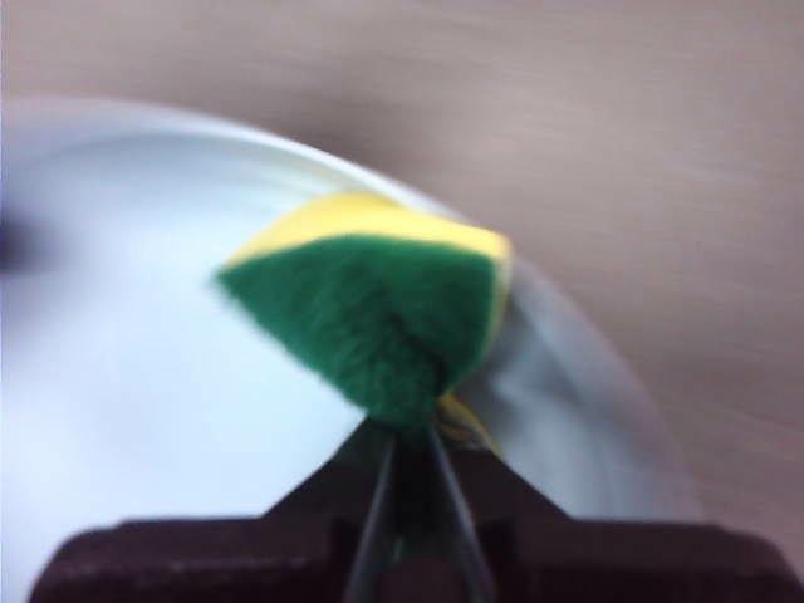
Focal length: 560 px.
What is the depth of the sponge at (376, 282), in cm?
13.1
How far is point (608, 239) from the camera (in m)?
0.303
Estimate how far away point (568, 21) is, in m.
0.345
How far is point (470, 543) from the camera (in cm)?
7.6
